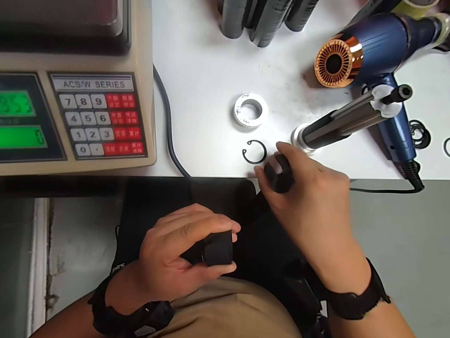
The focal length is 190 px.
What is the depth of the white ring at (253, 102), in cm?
28.4
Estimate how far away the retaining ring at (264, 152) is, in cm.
28.6
